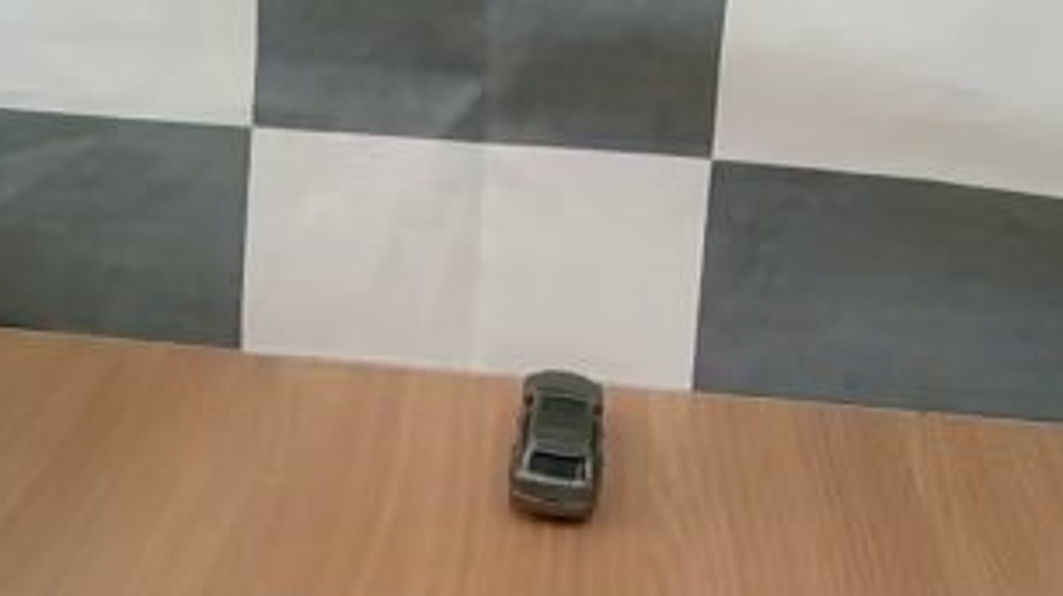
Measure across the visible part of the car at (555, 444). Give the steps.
Physical span: about 2.5 cm
Endpoints: (514, 444), (601, 444)
Span in pixels = 601 - 514 = 87 px
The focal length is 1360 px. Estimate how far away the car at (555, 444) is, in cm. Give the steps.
Distance from the camera = focal length * physical span / span in pixels = 1360 * 2.5 / 87 = 39.1 cm
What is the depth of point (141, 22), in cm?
45.8
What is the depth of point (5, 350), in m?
0.467
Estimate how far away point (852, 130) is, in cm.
43.7
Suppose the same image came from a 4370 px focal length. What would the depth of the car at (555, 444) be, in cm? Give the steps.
Distance from the camera = focal length * physical span / span in pixels = 4370 * 2.5 / 87 = 125.6 cm
